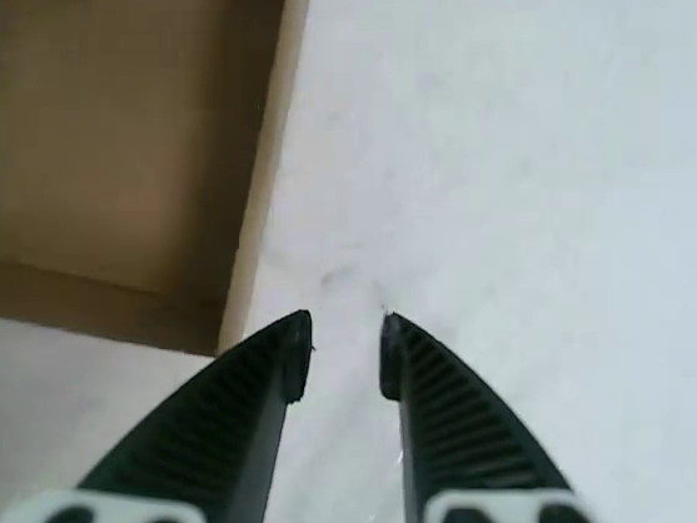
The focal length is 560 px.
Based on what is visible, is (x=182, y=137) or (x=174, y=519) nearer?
(x=174, y=519)

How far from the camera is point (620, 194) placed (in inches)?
9.06

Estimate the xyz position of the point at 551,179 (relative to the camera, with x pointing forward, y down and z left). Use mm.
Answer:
(227, -33, -81)

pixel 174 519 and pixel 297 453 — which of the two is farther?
pixel 297 453

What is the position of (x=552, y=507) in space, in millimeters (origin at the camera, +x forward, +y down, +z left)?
(77, 34, -28)

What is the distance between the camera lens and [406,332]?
0.128 m

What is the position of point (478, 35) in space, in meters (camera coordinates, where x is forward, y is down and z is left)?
(0.218, -0.087, -0.050)

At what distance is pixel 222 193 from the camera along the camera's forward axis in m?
0.222

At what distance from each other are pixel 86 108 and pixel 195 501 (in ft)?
0.581

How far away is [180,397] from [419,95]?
0.517 feet

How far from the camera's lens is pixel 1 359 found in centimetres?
22.2

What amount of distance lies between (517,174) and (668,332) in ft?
0.313

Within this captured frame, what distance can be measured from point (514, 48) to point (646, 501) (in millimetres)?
204

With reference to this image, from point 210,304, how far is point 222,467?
144mm

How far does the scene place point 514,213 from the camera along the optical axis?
228 millimetres

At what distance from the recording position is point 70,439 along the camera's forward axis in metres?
0.230

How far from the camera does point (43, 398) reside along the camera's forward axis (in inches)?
8.88

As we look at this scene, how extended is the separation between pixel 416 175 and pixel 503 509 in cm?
16.2

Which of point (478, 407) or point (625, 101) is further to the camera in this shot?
point (625, 101)

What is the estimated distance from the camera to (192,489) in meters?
0.083

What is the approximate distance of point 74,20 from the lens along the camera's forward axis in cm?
20.7
